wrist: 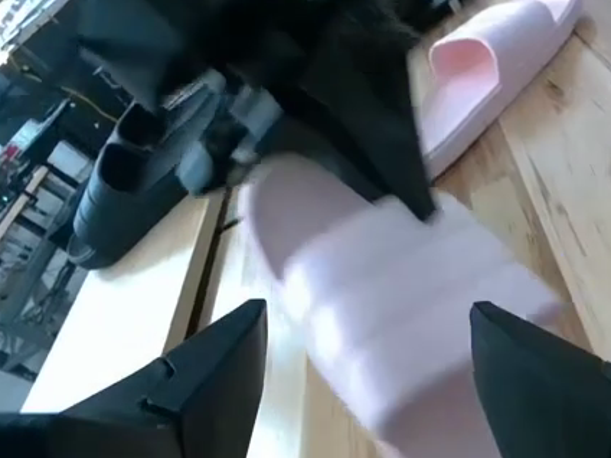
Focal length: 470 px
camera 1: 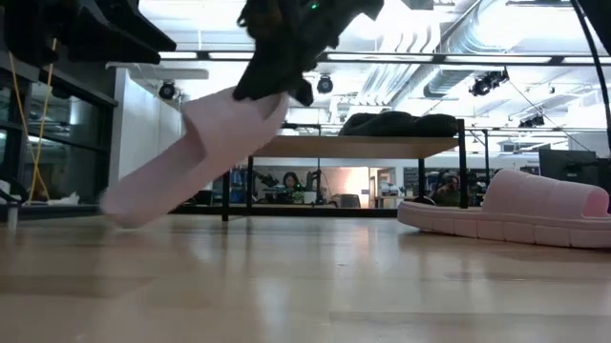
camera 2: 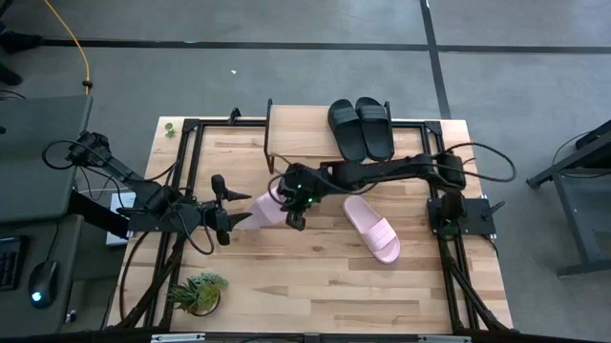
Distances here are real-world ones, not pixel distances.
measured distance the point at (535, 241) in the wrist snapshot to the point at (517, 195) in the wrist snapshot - 5.0cm.
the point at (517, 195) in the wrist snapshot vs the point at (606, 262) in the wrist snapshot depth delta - 8.0cm.
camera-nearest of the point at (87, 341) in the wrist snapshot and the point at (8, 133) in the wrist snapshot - The point at (87, 341) in the wrist snapshot.
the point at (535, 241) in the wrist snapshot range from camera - 32.7cm.
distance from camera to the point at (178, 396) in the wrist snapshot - 6.3cm.
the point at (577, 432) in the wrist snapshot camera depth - 6.3cm.
